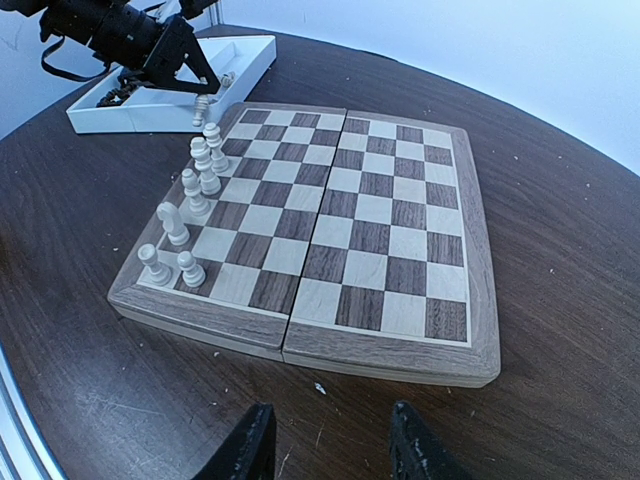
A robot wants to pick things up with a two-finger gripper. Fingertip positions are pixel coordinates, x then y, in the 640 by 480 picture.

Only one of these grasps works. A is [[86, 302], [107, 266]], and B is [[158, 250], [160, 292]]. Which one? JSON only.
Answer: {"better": "B", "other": "misses"}

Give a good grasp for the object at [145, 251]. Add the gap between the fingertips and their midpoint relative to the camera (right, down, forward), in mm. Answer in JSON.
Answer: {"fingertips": [[139, 284], [177, 258]], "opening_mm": 35, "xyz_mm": [-121, 25, 226]}

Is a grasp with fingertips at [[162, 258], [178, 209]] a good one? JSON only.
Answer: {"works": true}

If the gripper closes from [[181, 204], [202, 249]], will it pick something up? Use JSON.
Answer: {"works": false, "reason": "blocked"}

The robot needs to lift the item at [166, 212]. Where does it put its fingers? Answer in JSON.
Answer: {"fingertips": [[155, 225], [197, 241]]}

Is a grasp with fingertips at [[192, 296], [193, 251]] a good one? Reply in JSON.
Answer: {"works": true}

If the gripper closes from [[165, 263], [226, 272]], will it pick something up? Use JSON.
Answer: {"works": false, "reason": "blocked"}

